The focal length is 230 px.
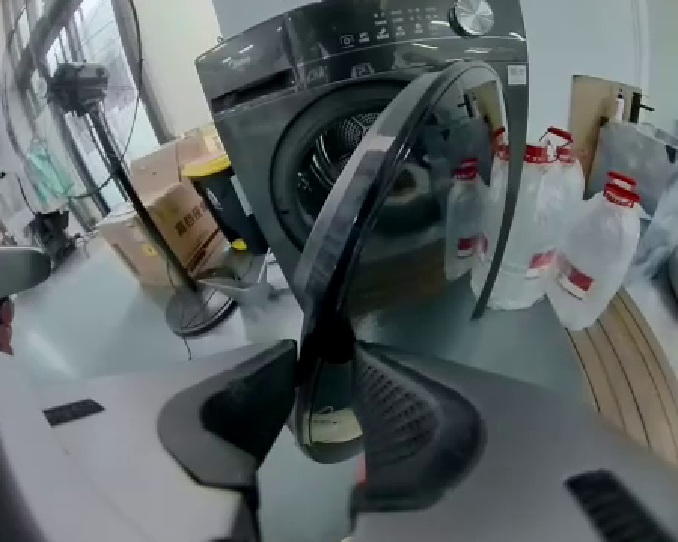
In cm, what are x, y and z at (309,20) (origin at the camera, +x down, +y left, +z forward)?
(-37.9, 4.0, 21.8)

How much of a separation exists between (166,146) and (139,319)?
1.034 m

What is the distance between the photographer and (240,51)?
10.26 inches

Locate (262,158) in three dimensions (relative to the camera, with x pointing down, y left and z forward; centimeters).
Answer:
(-22.5, 15.5, 40.9)

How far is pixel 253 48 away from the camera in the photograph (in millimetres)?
256

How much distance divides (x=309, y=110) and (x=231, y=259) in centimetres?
115.9

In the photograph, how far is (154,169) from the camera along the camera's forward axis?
3.494 feet

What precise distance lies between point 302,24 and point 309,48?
0.043 meters

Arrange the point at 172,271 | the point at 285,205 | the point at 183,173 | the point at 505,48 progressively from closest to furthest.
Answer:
1. the point at 505,48
2. the point at 285,205
3. the point at 183,173
4. the point at 172,271

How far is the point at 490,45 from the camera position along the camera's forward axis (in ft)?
0.698

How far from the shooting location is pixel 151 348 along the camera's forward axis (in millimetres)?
902

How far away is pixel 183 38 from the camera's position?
83.0 cm

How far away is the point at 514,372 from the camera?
24.08 inches

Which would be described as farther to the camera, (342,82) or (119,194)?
(119,194)

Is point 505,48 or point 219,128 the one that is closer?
point 505,48

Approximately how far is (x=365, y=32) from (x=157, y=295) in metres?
1.546

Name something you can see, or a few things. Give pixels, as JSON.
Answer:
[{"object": "door", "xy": [366, 188]}]

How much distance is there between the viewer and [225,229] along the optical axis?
4.115 ft
